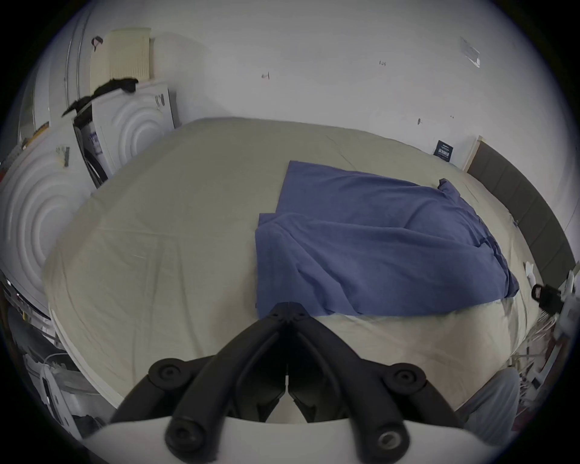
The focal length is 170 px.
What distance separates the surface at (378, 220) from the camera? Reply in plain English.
The distance from the camera to the surface at (378, 220) is 276mm.

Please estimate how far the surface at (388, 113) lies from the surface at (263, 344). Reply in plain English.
A straight line from the surface at (388, 113) to the surface at (263, 344) would be 1200mm long.

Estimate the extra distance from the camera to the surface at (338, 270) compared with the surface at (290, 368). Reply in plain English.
Relative to the camera, the surface at (338, 270) is deeper than the surface at (290, 368) by 116mm.

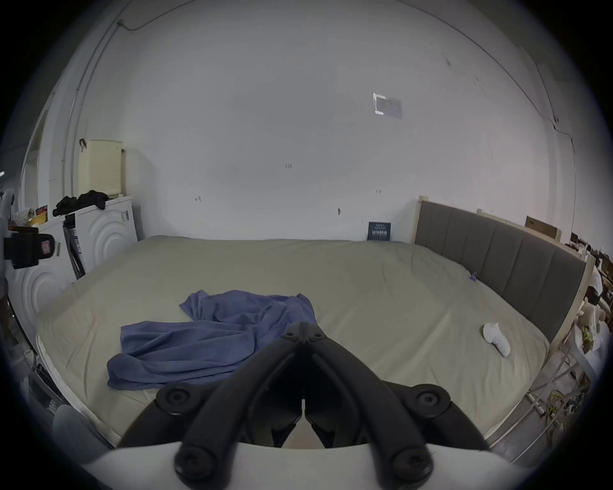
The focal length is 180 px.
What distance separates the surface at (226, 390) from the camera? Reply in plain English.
The distance from the camera to the surface at (226, 390) is 47mm.

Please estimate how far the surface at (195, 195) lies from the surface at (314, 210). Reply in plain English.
A straight line from the surface at (195, 195) to the surface at (314, 210) would be 836mm long.

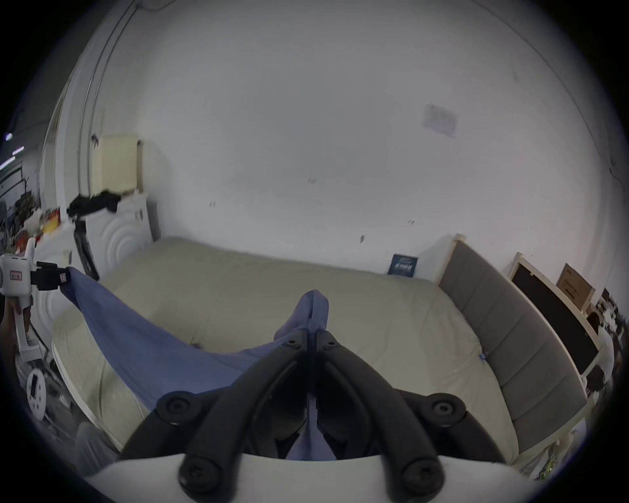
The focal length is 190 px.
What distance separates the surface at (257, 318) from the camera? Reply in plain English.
The distance from the camera to the surface at (257, 318) is 646mm.

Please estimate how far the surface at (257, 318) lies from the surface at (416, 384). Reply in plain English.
A straight line from the surface at (257, 318) to the surface at (416, 384) would be 607mm long.

